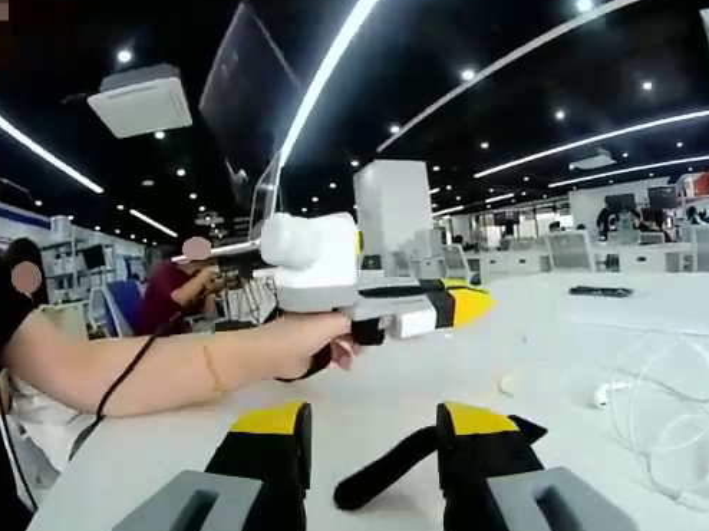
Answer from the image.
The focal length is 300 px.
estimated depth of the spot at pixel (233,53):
27 in
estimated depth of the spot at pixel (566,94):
105 in
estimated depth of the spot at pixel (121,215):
184 in
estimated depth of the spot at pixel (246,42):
24 in
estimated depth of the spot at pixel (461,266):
128 in
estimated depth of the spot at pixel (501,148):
172 in
